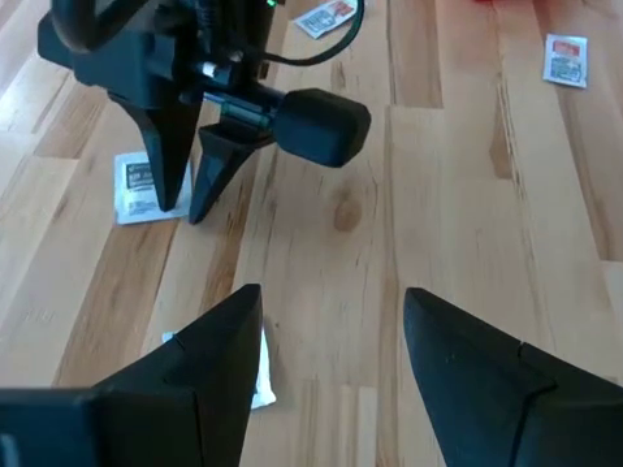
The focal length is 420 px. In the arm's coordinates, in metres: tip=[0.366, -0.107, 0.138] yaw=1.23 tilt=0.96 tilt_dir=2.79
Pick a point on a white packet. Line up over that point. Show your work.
White packet: at (566, 48)
Spot straight below the gripper: (321, 418)
Offset right in the picture: about 0.215 m
Offset up in the picture: about 0.284 m
Picture right, in the arm's axes = (cos(yaw), sin(yaw)) = (cos(1.23), sin(1.23)) = (0.334, 0.942)
Picture up, in the arm's axes = (-sin(yaw), cos(yaw)) = (-0.942, 0.334)
Move = offset right * picture right + offset up * picture up = 0.215 * (0.334, 0.942) + 0.284 * (-0.942, 0.334) = (-0.196, 0.297) m
Goal = tip + move = (0.366, -0.107) + (-0.196, 0.297) = (0.170, 0.190) m
Length of the move = sqrt((-0.196)^2 + 0.297^2) = 0.356 m
Lined up before moving (within 0.02 m)? 0.356 >= 0.02, so no
